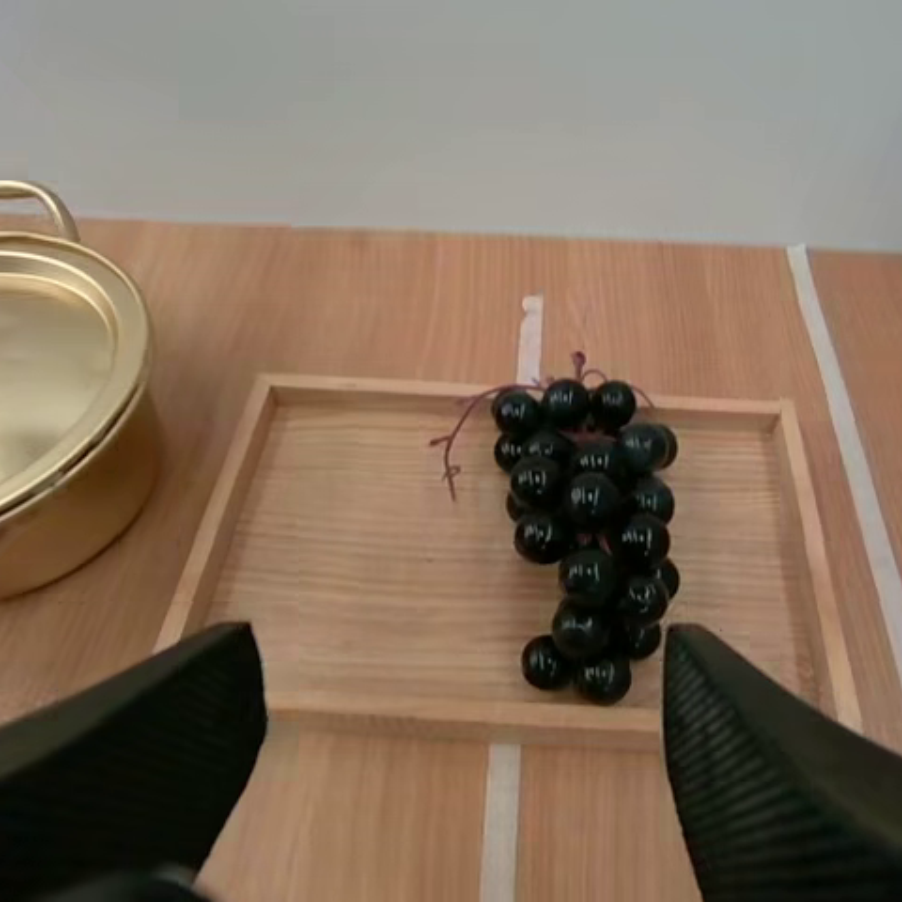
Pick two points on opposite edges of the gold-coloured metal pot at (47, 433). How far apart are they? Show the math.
True span ≈ 17.6 cm
Edges: (48, 192), (48, 581)
Span in pixels = 581 − 192 = 389 px
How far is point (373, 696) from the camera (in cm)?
27.7
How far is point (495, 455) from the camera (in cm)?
33.0
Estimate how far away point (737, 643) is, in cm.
29.4
